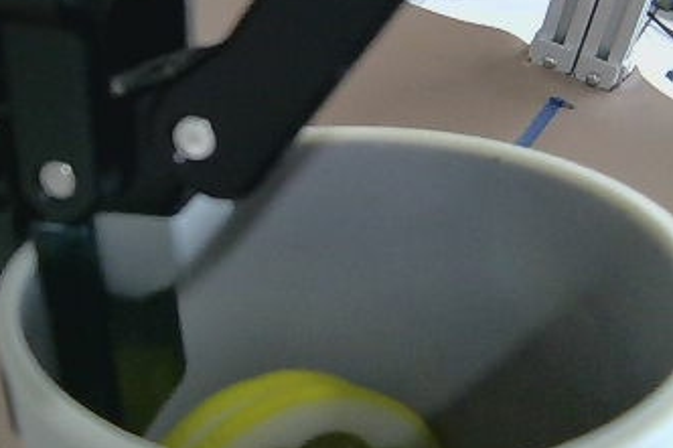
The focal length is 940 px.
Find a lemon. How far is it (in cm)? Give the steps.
Pixel: (305, 424)
Endpoints: (186, 417), (431, 429)
Size in pixels = √((431 - 186)² + (429 - 417)²) = 245 px
Actual size ≈ 4.4 cm
Depth = focal length × actual size / size in pixels = 940 × 4.4 / 245 = 16.9 cm
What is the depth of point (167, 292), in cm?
14.8
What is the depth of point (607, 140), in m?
0.63
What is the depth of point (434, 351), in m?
0.17
